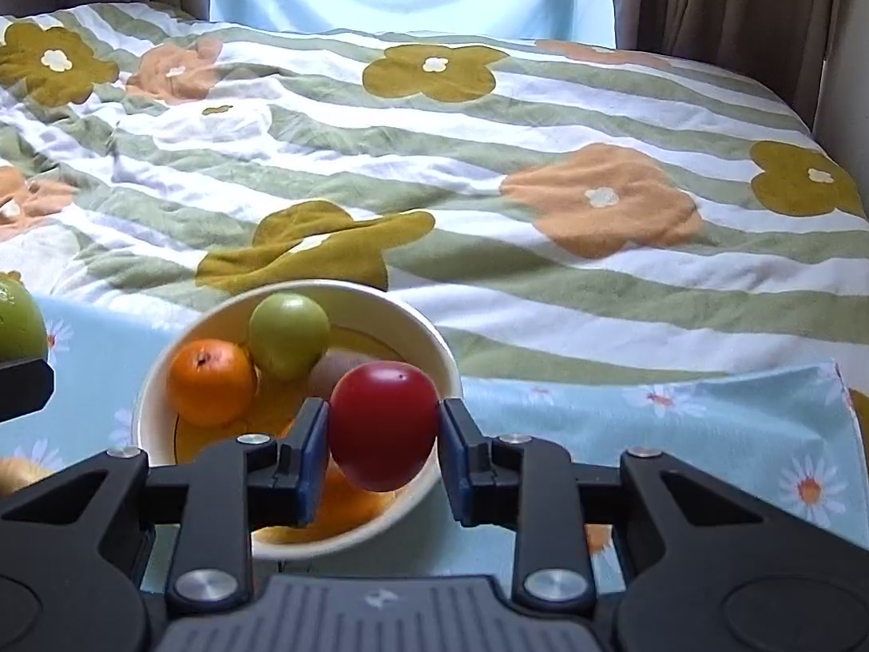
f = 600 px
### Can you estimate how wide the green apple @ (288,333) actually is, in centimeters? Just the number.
5.2

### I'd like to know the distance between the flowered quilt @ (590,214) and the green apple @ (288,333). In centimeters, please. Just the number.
55.3

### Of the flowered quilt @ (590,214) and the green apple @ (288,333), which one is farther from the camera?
flowered quilt

